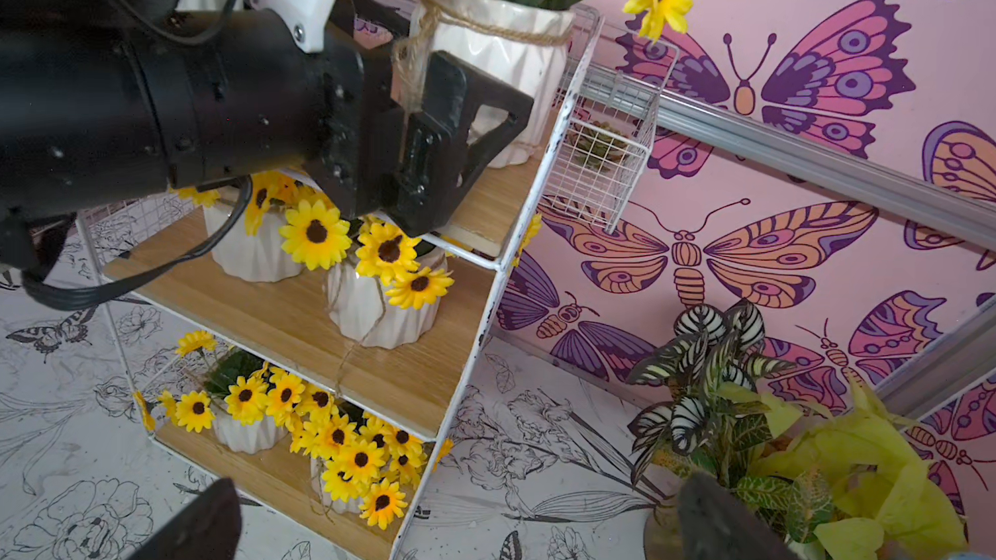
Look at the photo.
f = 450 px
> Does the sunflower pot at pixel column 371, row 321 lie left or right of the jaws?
Left.
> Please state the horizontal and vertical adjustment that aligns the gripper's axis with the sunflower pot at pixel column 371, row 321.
Left 2.6 inches, down 4.0 inches.
